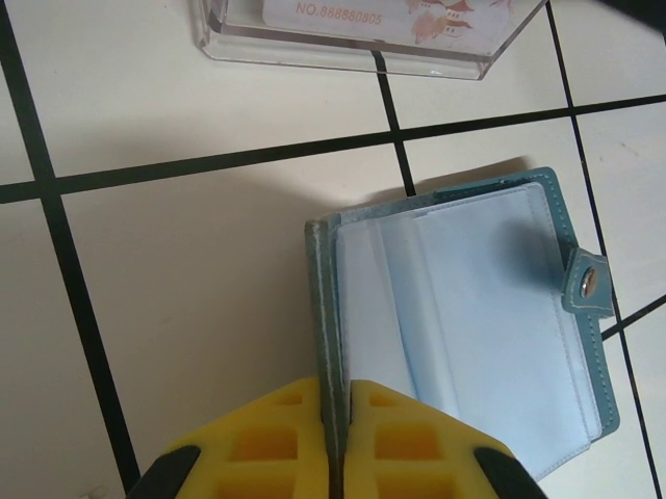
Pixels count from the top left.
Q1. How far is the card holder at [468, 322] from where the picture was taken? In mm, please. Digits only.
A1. 134

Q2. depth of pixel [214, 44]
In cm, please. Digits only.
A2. 11.1

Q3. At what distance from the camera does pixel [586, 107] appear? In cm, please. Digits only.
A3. 18.7

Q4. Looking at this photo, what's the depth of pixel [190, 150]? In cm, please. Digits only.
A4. 10.7

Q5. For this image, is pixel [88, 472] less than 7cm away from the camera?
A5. No

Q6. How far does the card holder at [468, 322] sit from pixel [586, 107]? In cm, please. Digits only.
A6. 12.7

